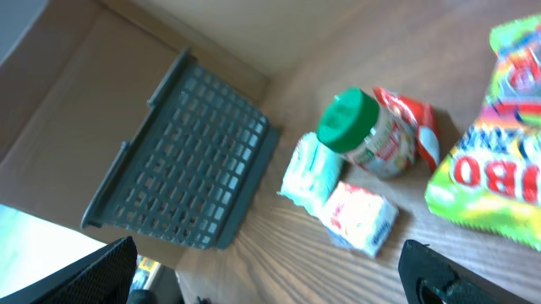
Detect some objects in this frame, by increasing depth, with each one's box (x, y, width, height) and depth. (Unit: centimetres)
- jar with green lid: [317, 89, 99, 89]; 25.0 cm
- white and red packet: [319, 182, 79, 76]; 25.8 cm
- red snack wrapper: [373, 87, 67, 85]; 26.7 cm
- dark green plastic basket: [81, 51, 197, 198]; 55.7 cm

